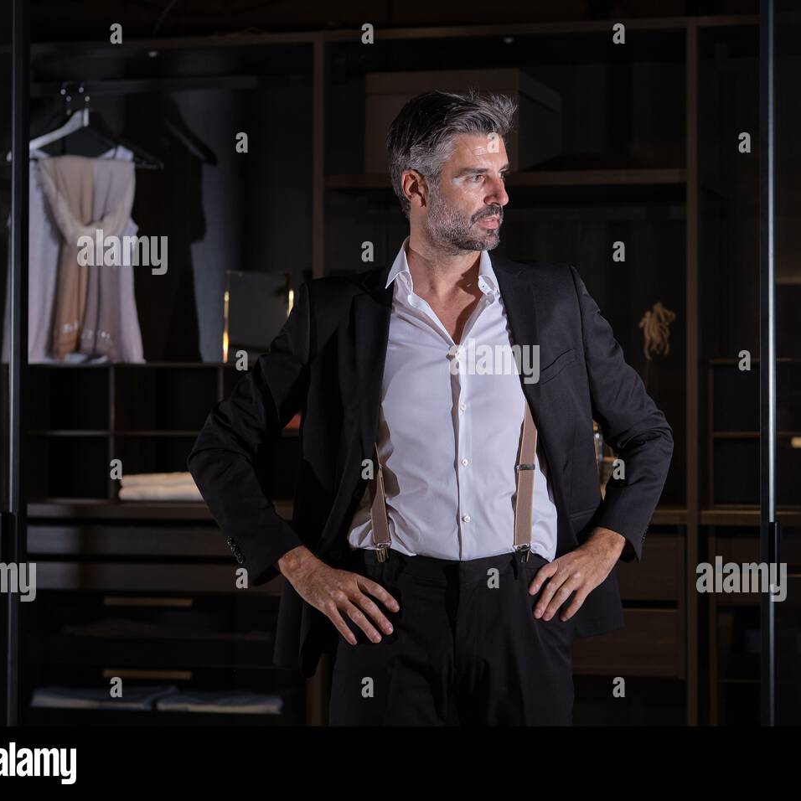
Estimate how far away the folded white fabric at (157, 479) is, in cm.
364.5
